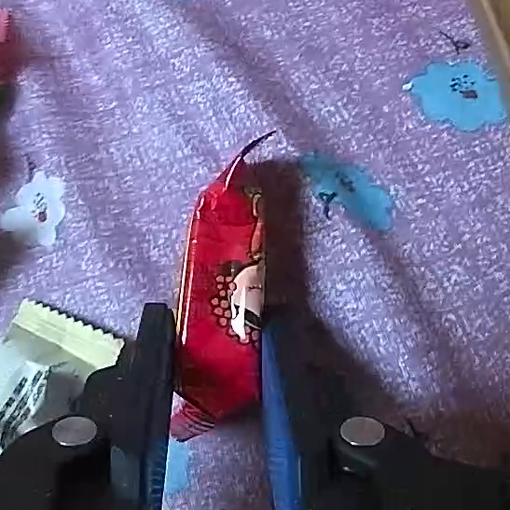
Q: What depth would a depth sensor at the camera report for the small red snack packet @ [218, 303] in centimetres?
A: 11.0 centimeters
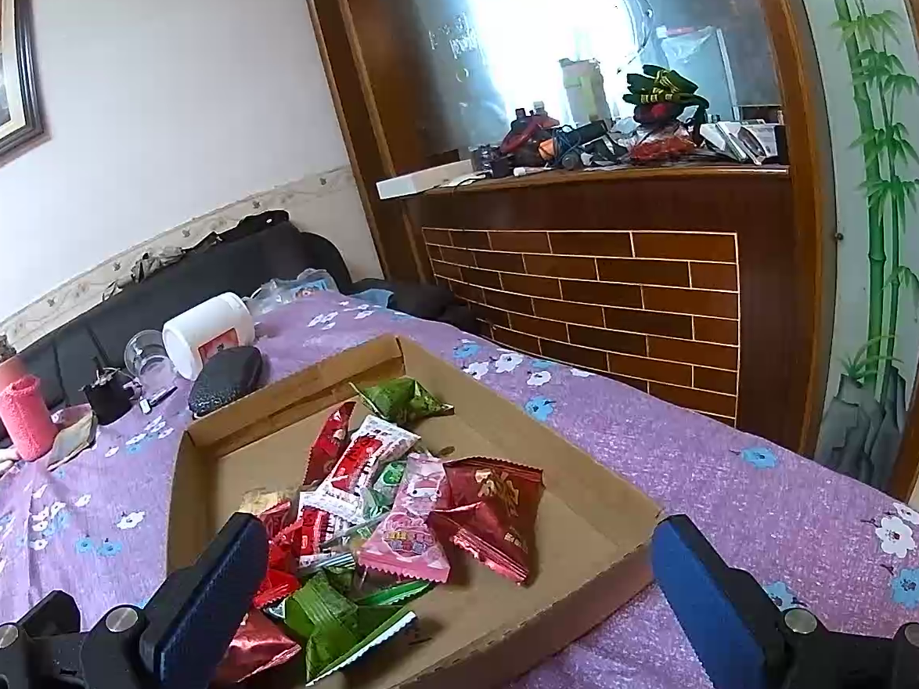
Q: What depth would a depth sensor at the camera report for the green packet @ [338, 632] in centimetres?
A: 16.7 centimeters
